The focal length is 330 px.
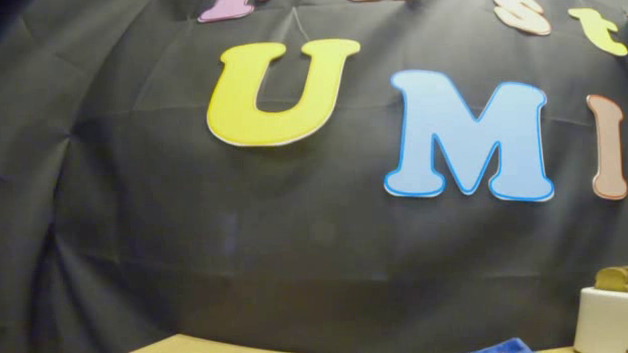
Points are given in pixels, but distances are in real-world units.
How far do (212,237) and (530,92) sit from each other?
0.825 metres

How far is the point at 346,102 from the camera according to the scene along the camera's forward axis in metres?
0.710

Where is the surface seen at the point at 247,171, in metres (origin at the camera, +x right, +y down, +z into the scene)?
(-0.145, -0.016, 0.699)

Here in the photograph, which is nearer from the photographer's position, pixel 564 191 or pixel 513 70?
pixel 564 191

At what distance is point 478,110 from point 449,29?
29.0 cm

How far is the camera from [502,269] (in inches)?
21.64

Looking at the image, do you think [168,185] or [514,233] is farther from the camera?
[168,185]

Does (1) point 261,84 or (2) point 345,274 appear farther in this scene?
(1) point 261,84

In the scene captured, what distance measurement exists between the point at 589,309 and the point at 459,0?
0.983 meters

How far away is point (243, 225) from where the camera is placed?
2.207 feet

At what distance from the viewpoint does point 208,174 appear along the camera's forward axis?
710 millimetres

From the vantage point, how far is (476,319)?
0.536m

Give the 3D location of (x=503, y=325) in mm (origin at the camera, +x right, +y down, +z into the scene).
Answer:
(371, 347, 519)

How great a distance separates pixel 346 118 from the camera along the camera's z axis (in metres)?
0.698

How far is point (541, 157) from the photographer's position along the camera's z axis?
59.7 cm

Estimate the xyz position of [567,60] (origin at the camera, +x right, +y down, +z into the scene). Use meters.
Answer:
(0.654, -0.417, 0.660)

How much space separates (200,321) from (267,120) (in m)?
0.524

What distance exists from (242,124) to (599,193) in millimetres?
852

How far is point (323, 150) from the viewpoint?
2.247ft

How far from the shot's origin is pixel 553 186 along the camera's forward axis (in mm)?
574

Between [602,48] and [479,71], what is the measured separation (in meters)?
0.508
